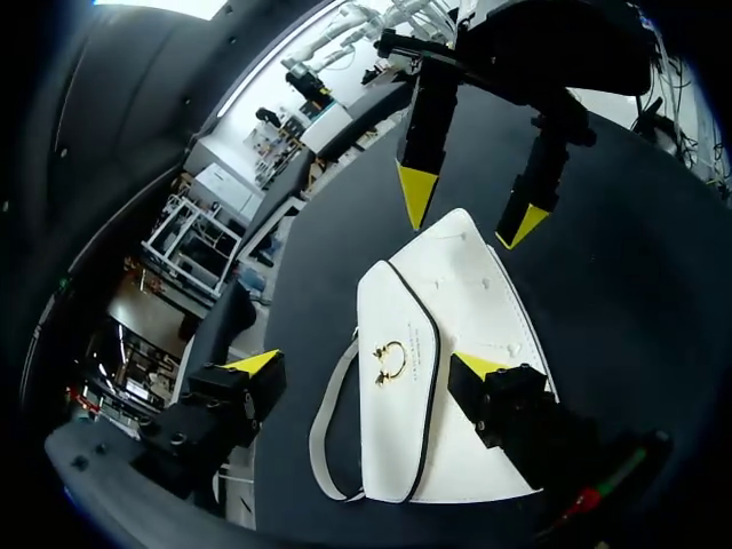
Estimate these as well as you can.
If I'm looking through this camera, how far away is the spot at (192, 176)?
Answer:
3.70 metres
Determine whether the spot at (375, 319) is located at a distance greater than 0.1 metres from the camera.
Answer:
yes
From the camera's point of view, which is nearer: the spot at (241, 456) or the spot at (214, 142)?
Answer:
the spot at (241, 456)
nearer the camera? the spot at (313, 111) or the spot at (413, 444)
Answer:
the spot at (413, 444)
